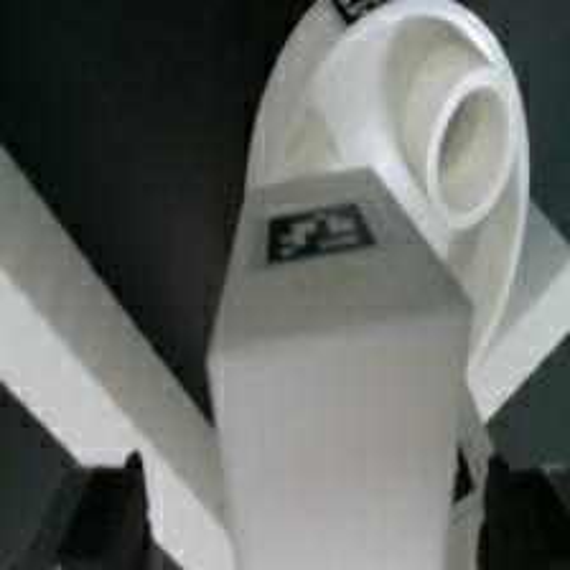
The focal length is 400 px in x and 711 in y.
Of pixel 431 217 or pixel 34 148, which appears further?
pixel 431 217

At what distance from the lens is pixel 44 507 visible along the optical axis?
0.191 metres

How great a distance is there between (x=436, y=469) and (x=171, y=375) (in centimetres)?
13.8

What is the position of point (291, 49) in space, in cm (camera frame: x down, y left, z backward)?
(-4.5, -0.1, -13.8)

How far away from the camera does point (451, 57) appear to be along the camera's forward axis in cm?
13.7

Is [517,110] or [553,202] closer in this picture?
[517,110]

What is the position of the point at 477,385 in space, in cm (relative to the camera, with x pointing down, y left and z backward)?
(2.5, -8.0, -17.2)

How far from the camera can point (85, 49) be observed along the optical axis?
134mm

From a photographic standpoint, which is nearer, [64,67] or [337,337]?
[337,337]

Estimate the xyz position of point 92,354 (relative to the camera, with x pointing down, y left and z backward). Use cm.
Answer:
(1.5, 6.8, -14.1)

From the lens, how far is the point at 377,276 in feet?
0.204

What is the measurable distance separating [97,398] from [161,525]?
4.3cm

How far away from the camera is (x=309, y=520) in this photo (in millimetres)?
63

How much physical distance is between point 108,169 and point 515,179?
0.148 metres

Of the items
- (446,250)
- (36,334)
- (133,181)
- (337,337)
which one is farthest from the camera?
(446,250)

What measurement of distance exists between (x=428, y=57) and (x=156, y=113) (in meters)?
0.098

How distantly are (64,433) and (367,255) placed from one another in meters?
0.122

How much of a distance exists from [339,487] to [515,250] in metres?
0.124

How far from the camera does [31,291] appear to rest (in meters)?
0.127

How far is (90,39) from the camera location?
133 mm

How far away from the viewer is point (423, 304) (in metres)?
0.054

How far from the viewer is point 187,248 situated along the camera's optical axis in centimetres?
16.3

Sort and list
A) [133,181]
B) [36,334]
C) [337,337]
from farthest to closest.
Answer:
[133,181]
[36,334]
[337,337]
